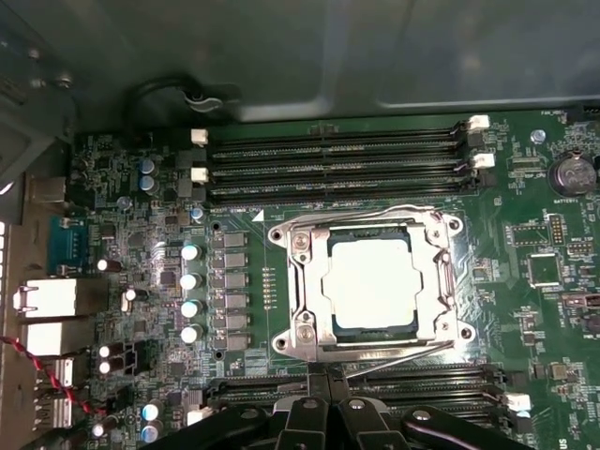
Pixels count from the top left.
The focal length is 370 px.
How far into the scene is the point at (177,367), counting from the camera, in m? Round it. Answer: 0.19m
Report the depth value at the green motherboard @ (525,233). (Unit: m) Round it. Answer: 0.20m
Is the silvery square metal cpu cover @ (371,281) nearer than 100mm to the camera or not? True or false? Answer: False
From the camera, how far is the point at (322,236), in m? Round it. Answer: 0.19m
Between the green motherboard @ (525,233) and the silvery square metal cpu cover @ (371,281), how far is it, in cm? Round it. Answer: 9cm
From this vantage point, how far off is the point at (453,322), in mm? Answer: 185mm
